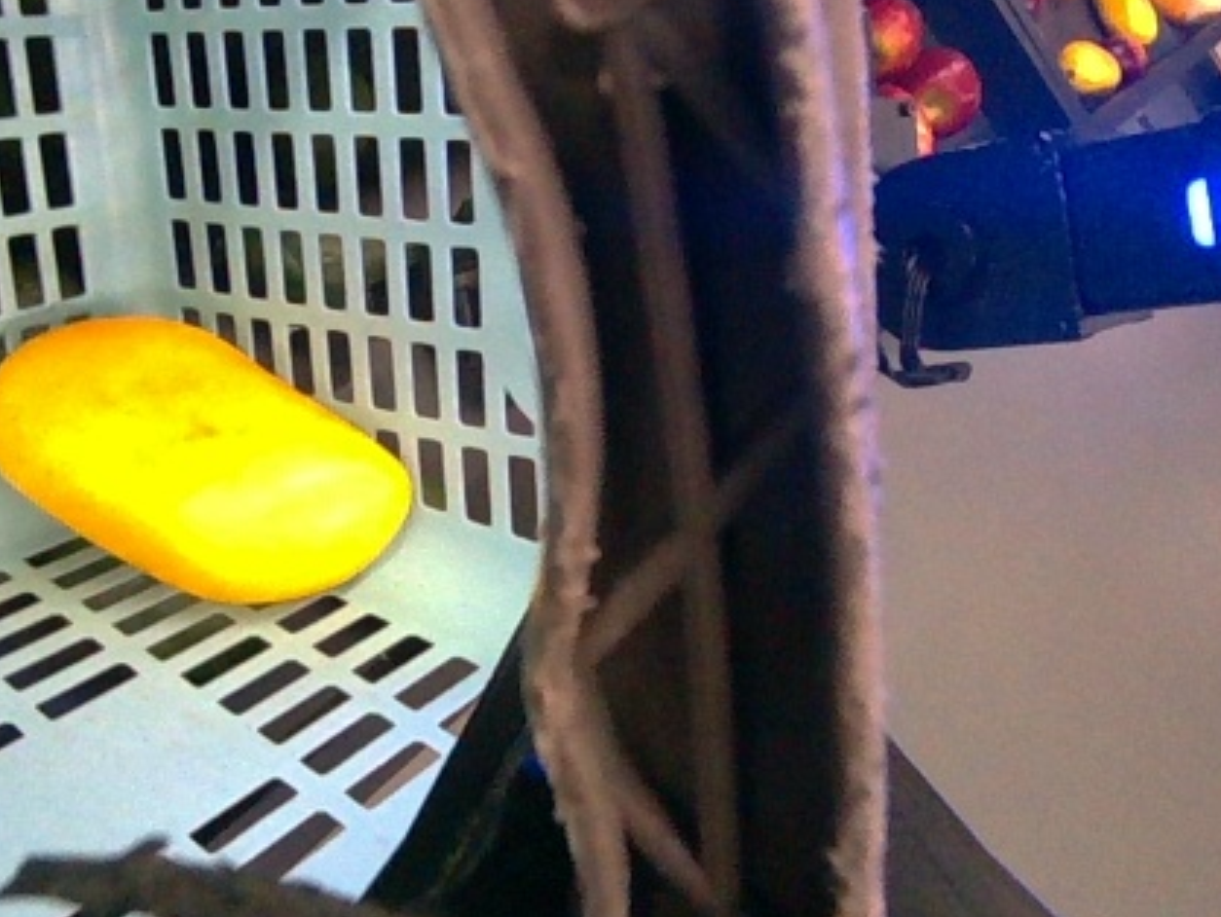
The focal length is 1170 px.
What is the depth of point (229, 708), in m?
0.26
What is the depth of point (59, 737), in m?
0.25
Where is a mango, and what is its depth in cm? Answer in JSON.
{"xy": [194, 454], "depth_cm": 29.5}
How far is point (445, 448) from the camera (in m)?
0.30
